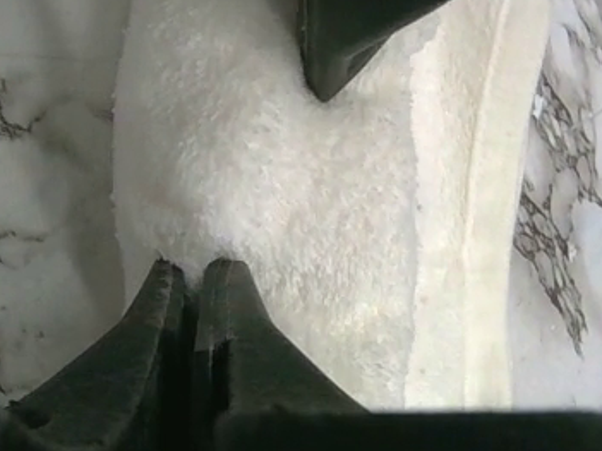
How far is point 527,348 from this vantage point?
0.873 ft

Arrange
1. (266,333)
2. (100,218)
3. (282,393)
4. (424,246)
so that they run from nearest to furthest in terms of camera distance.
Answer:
(282,393) → (266,333) → (100,218) → (424,246)

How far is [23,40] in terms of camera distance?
0.517ft

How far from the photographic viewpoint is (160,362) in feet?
0.305

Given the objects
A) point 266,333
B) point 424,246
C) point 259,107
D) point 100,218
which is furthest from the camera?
point 424,246

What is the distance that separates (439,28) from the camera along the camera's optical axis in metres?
0.210

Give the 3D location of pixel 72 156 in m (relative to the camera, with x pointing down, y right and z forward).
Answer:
(-0.016, -0.052, 0.165)

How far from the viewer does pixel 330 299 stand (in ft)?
0.481

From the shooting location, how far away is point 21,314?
158mm

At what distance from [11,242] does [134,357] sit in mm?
78

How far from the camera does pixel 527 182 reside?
10.50 inches

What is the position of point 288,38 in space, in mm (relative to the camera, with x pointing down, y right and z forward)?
(-37, -3, 145)

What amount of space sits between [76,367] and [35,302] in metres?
0.077

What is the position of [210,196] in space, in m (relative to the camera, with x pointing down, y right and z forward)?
(-0.005, -0.017, 0.136)

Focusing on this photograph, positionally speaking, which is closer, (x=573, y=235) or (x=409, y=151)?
(x=409, y=151)

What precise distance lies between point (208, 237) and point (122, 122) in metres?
0.030

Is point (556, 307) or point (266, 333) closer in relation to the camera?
point (266, 333)

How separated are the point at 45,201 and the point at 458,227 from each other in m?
0.118

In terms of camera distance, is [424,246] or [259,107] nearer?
[259,107]

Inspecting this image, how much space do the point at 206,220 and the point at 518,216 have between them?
0.516 ft

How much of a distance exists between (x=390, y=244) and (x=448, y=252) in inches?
2.64

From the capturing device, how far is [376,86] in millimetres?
156

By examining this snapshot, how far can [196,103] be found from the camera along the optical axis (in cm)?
13.9
